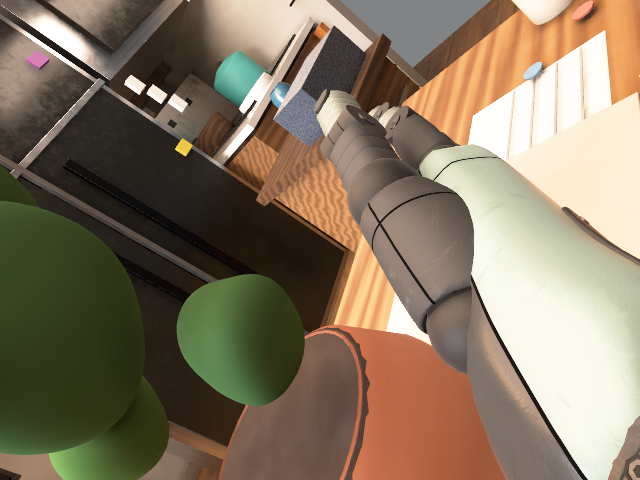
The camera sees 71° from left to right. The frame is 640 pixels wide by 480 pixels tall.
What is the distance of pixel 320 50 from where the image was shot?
1636 millimetres

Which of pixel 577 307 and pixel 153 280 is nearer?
pixel 577 307

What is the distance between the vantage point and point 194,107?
126.12 inches

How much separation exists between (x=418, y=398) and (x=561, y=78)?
0.54 m

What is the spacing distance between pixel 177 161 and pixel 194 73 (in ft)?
4.81

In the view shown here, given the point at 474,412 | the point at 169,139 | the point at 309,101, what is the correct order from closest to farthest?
the point at 474,412 → the point at 309,101 → the point at 169,139

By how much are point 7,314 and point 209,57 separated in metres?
3.32

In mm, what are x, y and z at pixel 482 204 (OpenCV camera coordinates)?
(38, -8, 105)

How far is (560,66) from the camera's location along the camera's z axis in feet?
2.13

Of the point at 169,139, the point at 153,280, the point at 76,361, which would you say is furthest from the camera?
the point at 169,139

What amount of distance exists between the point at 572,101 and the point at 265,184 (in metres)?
1.54

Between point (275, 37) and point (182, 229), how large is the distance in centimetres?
156.7

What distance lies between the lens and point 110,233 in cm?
192.5

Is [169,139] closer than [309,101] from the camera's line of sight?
No

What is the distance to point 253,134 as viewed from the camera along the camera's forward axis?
2.29m

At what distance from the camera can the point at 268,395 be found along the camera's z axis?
281 millimetres

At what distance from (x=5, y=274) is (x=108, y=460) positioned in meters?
0.15

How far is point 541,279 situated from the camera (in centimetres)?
8.1

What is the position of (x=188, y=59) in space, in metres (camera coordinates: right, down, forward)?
(-0.956, -1.312, 3.285)

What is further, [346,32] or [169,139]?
[346,32]

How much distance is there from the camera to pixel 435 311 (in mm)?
99

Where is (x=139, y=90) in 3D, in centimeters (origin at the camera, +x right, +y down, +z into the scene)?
(-86.1, -71.3, 215.6)

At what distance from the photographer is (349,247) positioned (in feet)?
7.08
